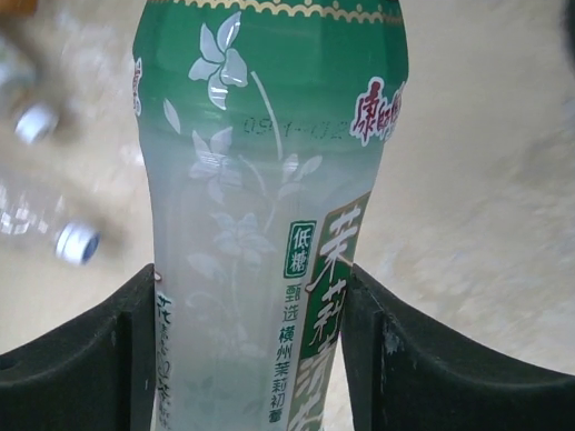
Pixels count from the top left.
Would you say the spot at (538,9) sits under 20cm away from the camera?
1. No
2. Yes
1. No
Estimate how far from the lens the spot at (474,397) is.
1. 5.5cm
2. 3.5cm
1. 5.5cm
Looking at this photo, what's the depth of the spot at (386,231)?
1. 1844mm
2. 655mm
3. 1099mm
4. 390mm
4. 390mm
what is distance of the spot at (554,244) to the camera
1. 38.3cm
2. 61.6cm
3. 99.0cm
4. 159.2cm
1. 38.3cm
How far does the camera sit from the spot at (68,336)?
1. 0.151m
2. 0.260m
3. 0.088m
3. 0.088m
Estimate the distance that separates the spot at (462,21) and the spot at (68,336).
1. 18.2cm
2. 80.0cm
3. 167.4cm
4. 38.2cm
4. 38.2cm
